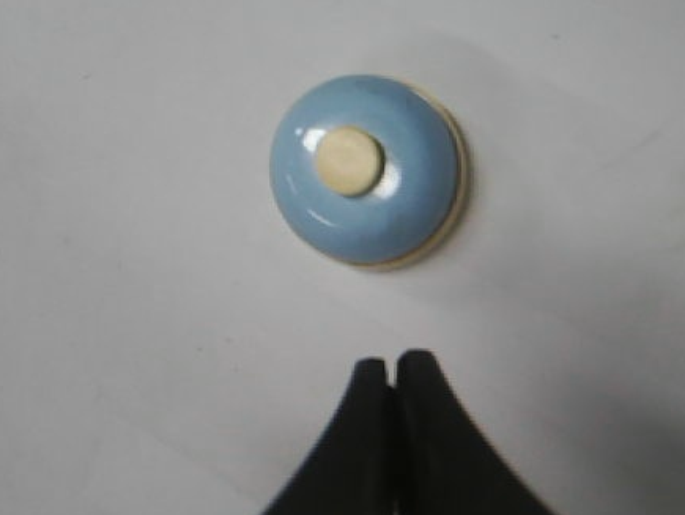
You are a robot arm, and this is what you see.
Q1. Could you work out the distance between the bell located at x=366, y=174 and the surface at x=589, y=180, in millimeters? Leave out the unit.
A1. 78

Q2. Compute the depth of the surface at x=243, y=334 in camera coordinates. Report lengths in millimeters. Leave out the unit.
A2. 277

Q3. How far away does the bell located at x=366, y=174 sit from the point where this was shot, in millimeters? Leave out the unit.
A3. 232

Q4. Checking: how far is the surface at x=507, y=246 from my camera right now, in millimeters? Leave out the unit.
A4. 259

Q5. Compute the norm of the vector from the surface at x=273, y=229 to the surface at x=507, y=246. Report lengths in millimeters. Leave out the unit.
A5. 82

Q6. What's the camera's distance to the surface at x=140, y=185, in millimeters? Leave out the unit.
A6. 285

